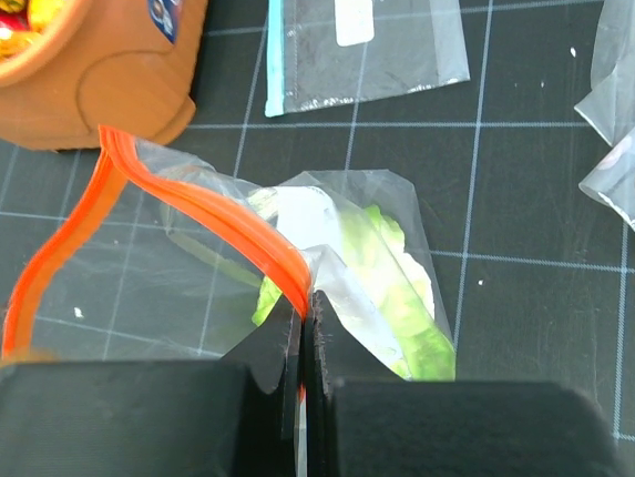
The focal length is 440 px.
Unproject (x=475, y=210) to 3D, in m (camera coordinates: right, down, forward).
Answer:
(0.122, -0.022, 0.336)

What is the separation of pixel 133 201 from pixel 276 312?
35.8cm

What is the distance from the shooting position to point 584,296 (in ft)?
0.98

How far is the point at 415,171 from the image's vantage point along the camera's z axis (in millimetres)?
359

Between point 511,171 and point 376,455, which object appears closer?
point 376,455

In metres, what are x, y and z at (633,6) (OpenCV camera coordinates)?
(0.202, -0.148, 0.282)

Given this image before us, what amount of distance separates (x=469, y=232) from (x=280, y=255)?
256 millimetres

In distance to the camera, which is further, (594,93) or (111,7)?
(111,7)

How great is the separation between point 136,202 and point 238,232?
353mm

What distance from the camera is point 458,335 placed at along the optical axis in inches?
12.54

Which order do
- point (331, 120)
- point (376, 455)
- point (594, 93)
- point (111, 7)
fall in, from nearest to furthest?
1. point (376, 455)
2. point (594, 93)
3. point (111, 7)
4. point (331, 120)

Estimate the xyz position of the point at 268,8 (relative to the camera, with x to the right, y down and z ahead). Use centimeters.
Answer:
(-5.0, -23.4, 44.4)

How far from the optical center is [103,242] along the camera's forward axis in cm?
41.5

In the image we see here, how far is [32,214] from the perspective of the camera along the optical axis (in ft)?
1.59

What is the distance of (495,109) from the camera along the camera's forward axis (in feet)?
1.15

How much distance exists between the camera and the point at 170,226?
0.42 m

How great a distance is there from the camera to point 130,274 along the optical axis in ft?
1.34

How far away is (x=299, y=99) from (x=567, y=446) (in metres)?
0.40

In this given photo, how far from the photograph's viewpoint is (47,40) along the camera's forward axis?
0.28m

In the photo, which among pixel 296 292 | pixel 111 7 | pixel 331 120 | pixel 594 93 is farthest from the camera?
pixel 331 120

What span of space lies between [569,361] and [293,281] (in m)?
0.26

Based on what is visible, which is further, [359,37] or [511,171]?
[359,37]

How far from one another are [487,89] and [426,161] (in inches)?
3.00
